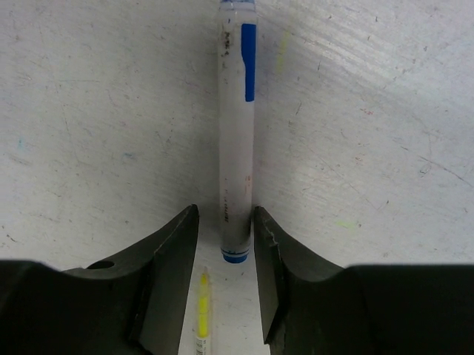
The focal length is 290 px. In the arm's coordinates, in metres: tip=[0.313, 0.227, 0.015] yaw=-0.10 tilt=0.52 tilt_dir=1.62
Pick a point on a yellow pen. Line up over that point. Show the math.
Yellow pen: pixel (203, 334)
Spot straight below the gripper: (224, 214)
Gap right in the picture ~ -0.014 m
Gap up in the picture ~ -0.085 m
Picture right, in the arm's axes = (cos(yaw), sin(yaw)) = (cos(-0.10), sin(-0.10)) = (0.995, -0.100)
Picture up, in the arm's axes = (-sin(yaw), cos(yaw)) = (0.100, 0.995)
Move = gap right * picture right + gap up * picture up = -0.014 * (0.995, -0.100) + (-0.085) * (0.100, 0.995) = (-0.022, -0.083) m
Target = tip + move = (0.313, 0.227) + (-0.022, -0.083) = (0.291, 0.144) m
Distance to move = sqrt((-0.022)**2 + (-0.083)**2) = 0.086 m
Already lined up (within 0.02 m)? 0.086 >= 0.02, so no
